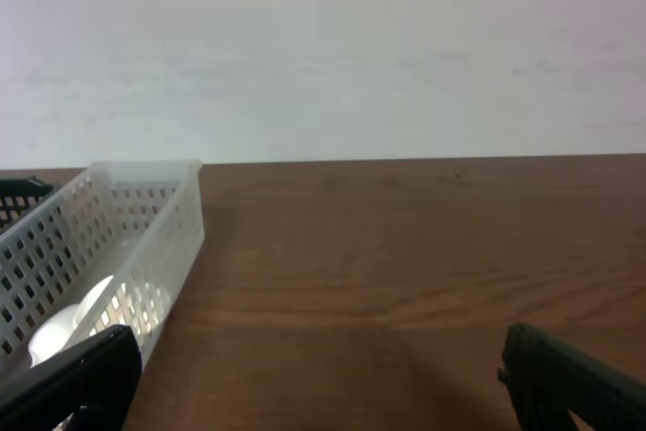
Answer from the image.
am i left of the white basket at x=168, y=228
No.
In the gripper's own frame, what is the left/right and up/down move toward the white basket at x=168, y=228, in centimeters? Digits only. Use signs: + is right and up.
-12.6, -7.8
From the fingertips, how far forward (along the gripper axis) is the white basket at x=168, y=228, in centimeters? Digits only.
22.4
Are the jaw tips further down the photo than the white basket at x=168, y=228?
Yes.
